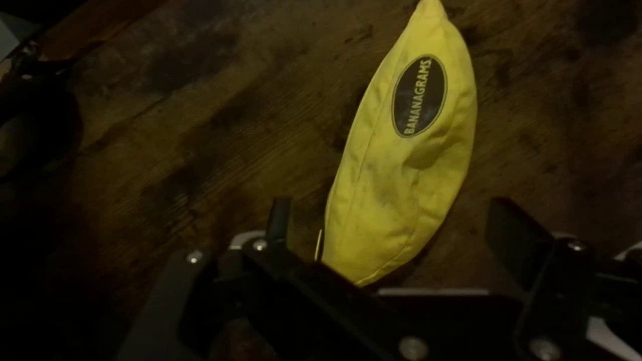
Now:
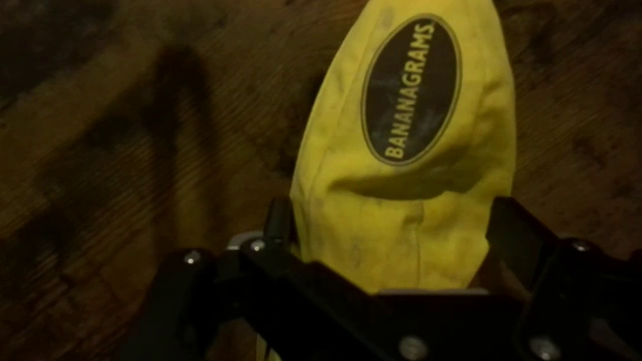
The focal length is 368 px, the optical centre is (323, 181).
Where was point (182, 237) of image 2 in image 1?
[269, 188]
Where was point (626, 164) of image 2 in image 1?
[552, 152]
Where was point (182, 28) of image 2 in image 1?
[279, 54]
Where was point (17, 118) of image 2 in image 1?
[170, 106]
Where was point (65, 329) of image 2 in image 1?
[189, 246]
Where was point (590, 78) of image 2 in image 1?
[532, 97]
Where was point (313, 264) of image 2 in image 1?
on the gripper
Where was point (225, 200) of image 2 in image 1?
[298, 165]
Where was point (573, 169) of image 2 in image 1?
[519, 154]
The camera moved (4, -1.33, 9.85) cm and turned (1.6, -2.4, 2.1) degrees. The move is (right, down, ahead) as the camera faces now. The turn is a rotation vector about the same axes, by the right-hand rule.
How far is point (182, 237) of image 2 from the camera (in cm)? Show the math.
In image 1: (269, 188)
Lens distortion: small
Without the rotation = (269, 188) rotated by (-1.6, 2.4, -2.1) degrees = (285, 200)
Disparity in x = 285 − 182 = 103 px
Pixels from centre = 285 − 323 = -38 px
Depth = (focal length × move right − pixels from centre × move ahead) / disparity = (368 × 4 − (-38) × 9.85) / 103 = (1472 − (-374.3)) / 103 = 1846.3 / 103 = 17.9 cm
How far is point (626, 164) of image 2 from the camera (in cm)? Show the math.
In image 1: (552, 152)
Lens distortion: small
Without the rotation = (552, 152) rotated by (-1.6, 2.4, -2.1) degrees = (572, 153)
Disparity in x = 572 − 626 = -54 px
Pixels from centre = 572 − 323 = 249 px
Depth = (focal length × move right − pixels from centre × move ahead) / disparity = (368 × 4 − 249 × 9.85) / (-54) = (1472 − 2452.65) / (-54) = -980.65 / (-54) = 18.2 cm
